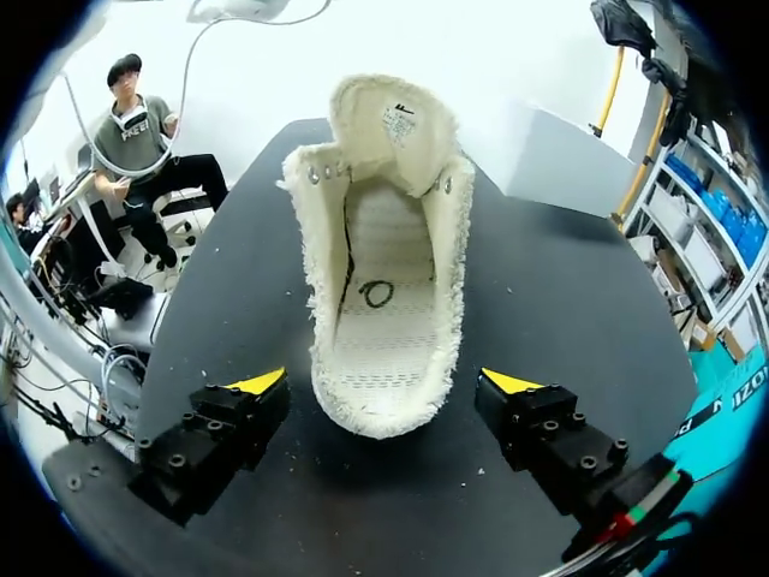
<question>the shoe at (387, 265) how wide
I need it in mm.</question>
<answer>about 78 millimeters</answer>
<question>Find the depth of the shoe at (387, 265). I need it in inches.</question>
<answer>about 7.7 inches</answer>
